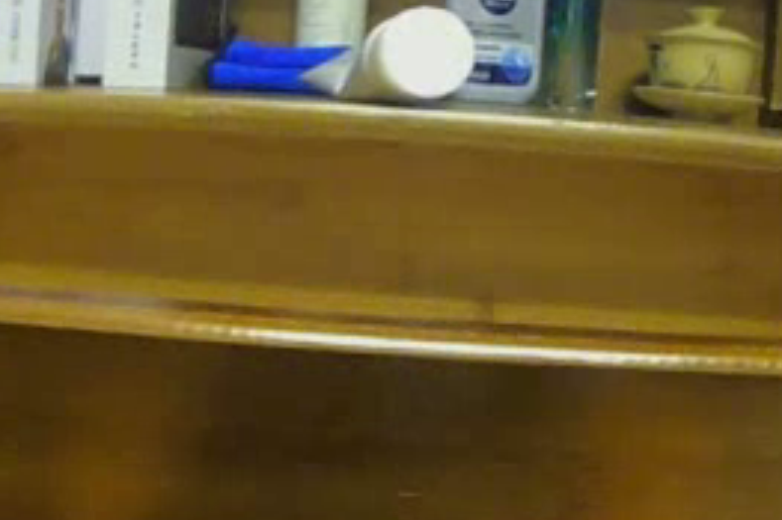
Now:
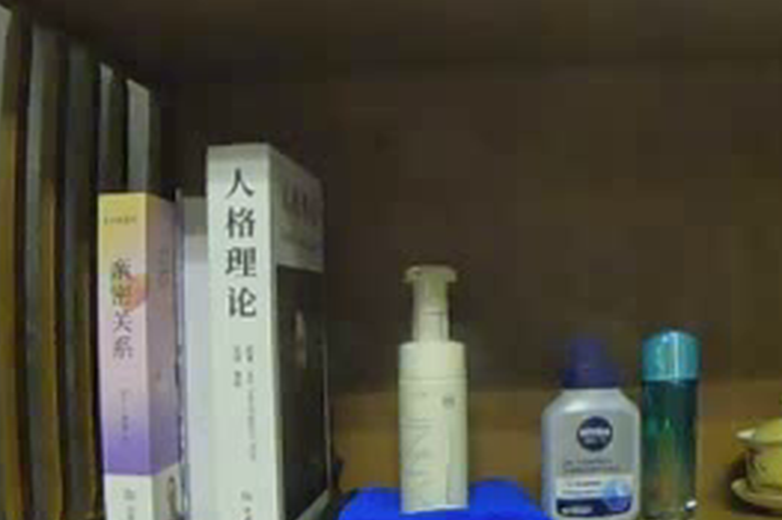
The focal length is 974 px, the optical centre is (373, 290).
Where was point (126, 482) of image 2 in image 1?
out of view
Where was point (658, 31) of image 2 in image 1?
out of view
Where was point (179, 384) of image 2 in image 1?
out of view
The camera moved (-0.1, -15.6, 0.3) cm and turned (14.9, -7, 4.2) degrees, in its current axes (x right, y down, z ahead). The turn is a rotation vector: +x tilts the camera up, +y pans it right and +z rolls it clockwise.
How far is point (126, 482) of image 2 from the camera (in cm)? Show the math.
In image 1: out of view, so can't triangulate
Depth by eye ~ 50.7 cm
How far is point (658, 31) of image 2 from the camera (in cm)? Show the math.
In image 1: out of view, so can't triangulate
Depth by eye ~ 62.6 cm
